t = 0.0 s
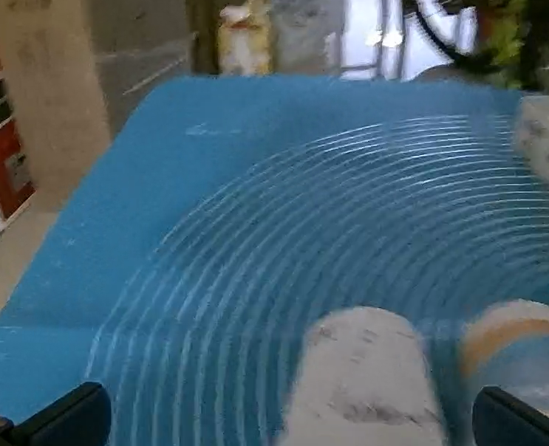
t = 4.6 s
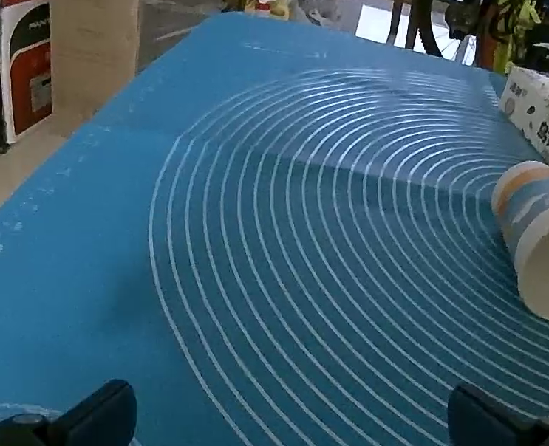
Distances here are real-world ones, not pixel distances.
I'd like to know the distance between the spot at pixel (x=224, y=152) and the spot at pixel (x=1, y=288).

173 mm.

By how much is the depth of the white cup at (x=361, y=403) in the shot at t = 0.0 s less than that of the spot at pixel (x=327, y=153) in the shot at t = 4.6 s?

223 mm.

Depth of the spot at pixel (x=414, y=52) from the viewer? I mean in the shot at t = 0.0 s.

1948 mm.

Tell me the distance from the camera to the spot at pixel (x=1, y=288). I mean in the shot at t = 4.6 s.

234 mm.

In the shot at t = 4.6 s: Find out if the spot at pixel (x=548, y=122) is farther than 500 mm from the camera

No.

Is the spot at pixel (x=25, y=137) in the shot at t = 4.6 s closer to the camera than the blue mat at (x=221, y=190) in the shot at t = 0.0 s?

No.

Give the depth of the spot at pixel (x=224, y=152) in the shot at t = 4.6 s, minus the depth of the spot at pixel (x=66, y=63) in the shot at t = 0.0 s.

-553 mm.

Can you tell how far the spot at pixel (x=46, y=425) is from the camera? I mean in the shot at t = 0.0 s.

106 mm.

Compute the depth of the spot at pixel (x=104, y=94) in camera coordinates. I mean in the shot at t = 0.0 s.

941 mm.

